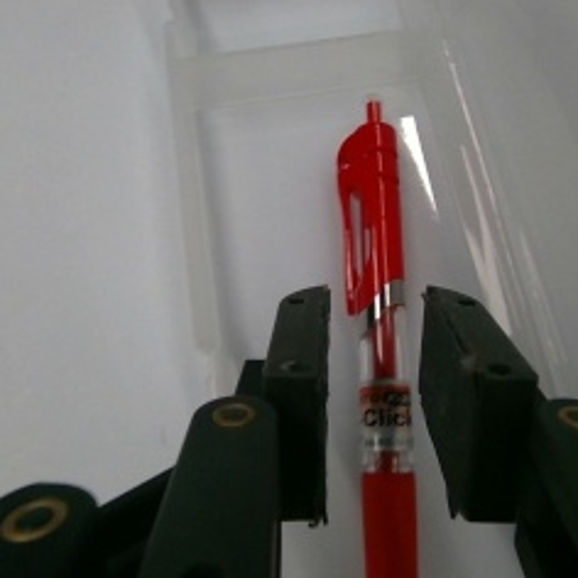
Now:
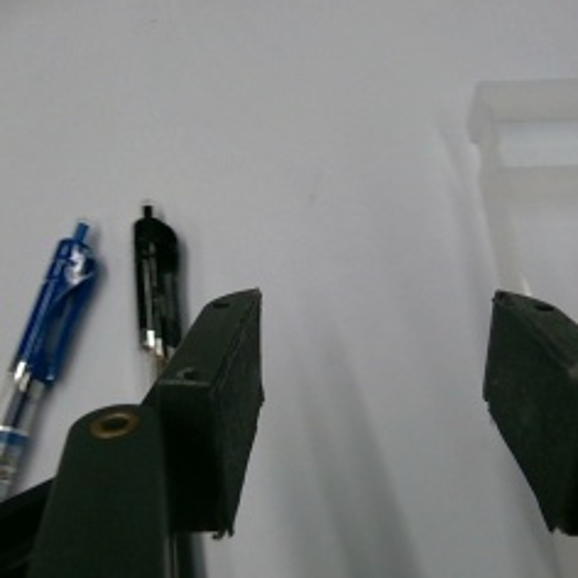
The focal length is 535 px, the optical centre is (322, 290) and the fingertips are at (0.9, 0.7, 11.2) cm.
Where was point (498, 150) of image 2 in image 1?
[205, 25]
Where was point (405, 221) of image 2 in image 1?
[81, 144]
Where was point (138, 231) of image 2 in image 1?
out of view
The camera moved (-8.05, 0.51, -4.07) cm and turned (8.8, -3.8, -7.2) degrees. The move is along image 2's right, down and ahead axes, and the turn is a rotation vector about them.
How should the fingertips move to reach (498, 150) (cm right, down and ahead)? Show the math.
Match in image 1: (205, 25)
Lens distortion: small
Without the rotation = (205, 25) rotated by (-8.8, 3.8, 7.2) degrees = (274, 113)
Parallax in x = 274 - 498 = -224 px
Pixels from centre = 274 - 322 = -48 px
Depth = (focal length * move right - pixels from centre * move ahead) / parallax = (535 * (-8.05) - (-48) * (-4.07)) / (-224) = (-4306.75 - 195.36) / (-224) = -4502.11 / (-224) = 20.1 cm
Right of the camera = (x - centre x) * depth / focal length = (498 - 322) * 20.1 / 535 = 6.6 cm
Down from the camera = (y - centre y) * depth / focal length = (150 - 290) * 20.1 / 535 = -5.3 cm
From the fingertips = (right, down, depth) - fingertips = (6.6, -5.3, 20.1) - (0.9, 0.7, 11.2) = (5.7, -6.0, 8.9) cm
Between the fingers? no
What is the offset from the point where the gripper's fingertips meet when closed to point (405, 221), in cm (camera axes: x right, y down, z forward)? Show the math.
Match in image 1: (81, 144)
Lens distortion: small
Without the rotation = (81, 144) rotated by (-8.8, 3.8, 7.2) degrees = (143, 207)
Parallax in x = 143 - 405 = -262 px
Pixels from centre = 143 - 322 = -179 px
Depth = (focal length * move right - pixels from centre * move ahead) / parallax = (535 * (-8.05) - (-179) * (-4.07)) / (-262) = (-4306.75 - 728.53) / (-262) = -5035.28 / (-262) = 19.2 cm
Right of the camera = (x - centre x) * depth / focal length = (405 - 322) * 19.2 / 535 = 3.0 cm
Down from the camera = (y - centre y) * depth / focal length = (221 - 290) * 19.2 / 535 = -2.5 cm
From the fingertips = (right, down, depth) - fingertips = (3.0, -2.5, 19.2) - (0.9, 0.7, 11.2) = (2.1, -3.2, 8.0) cm
Between the fingers? no
